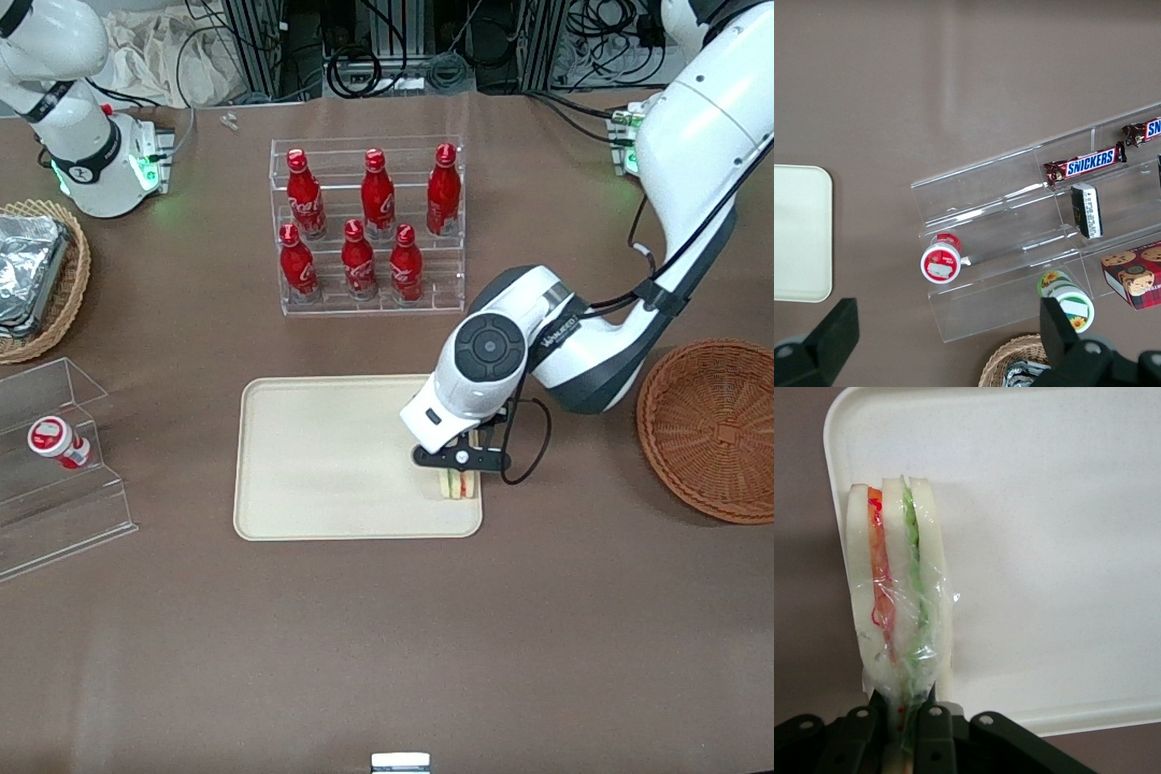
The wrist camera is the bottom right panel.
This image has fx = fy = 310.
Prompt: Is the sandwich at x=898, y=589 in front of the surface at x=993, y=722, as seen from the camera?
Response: nope

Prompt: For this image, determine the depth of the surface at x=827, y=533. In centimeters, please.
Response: The camera sees the surface at x=827, y=533 at a depth of 20.9 cm.

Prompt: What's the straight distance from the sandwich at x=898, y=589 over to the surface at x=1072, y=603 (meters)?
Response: From the sandwich at x=898, y=589 to the surface at x=1072, y=603 it is 0.157 m.

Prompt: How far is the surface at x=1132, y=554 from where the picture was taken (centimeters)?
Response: The range from the camera to the surface at x=1132, y=554 is 24.0 cm.

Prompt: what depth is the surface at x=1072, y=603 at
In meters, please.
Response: From where the picture was taken, the surface at x=1072, y=603 is about 0.244 m away.

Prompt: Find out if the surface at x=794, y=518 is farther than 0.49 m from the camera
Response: nope

